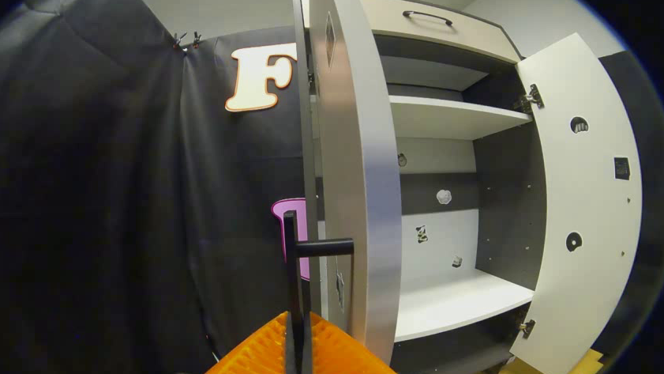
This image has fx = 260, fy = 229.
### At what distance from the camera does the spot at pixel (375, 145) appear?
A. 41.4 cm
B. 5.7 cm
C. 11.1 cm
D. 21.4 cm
C

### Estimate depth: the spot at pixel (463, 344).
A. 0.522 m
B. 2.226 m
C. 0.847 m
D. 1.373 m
A

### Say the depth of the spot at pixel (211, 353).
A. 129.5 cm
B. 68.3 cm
B

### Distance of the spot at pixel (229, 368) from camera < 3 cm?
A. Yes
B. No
B

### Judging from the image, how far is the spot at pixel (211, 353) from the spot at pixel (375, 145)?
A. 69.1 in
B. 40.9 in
B

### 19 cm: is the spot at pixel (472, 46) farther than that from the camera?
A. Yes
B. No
A

